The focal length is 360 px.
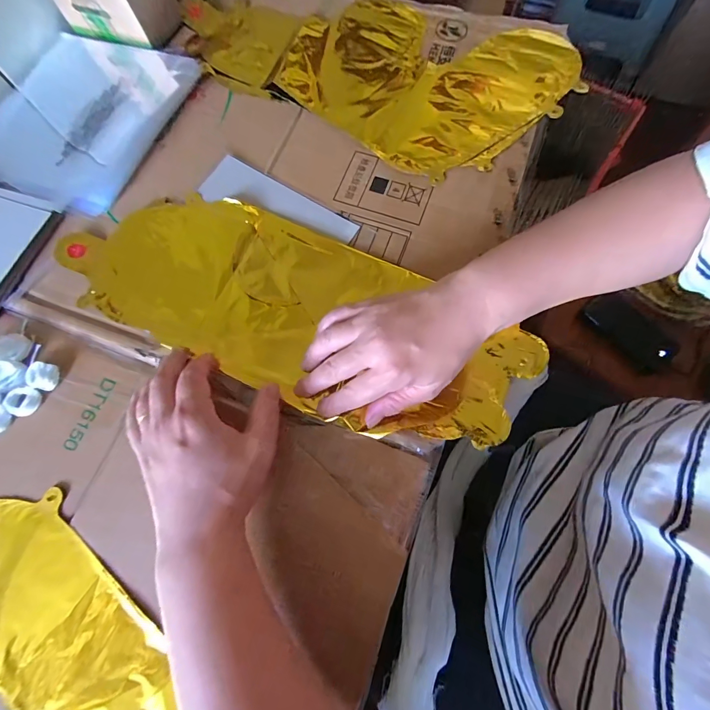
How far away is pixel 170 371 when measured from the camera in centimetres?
27.5

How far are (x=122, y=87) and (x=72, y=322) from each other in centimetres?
27.8

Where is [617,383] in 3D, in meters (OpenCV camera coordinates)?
(0.479, 0.053, 0.664)

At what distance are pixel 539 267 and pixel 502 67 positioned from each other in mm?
302

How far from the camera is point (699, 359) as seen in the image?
0.614 m

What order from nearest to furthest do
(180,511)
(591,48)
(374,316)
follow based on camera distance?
(180,511)
(374,316)
(591,48)

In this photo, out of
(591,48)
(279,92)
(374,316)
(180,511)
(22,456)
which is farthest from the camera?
(591,48)

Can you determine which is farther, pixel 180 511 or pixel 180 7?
pixel 180 7

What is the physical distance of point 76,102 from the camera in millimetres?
461

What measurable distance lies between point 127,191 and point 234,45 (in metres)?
0.221

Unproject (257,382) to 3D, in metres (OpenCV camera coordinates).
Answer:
(-0.082, 0.024, 0.307)

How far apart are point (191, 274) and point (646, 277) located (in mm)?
375

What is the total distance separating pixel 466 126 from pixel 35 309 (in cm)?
46.3

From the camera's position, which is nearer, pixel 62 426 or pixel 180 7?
pixel 62 426

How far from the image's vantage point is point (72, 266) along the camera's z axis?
34.8cm

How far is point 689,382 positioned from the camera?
62.0cm

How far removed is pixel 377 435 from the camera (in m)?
0.286

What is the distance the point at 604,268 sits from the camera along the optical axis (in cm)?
26.3

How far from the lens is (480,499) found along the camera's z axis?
72.0 cm

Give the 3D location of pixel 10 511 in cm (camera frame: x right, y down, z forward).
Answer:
(-27.2, 12.3, 28.8)

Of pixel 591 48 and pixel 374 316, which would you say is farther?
pixel 591 48

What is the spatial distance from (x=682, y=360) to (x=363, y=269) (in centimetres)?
63.1

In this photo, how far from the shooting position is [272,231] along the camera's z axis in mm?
343
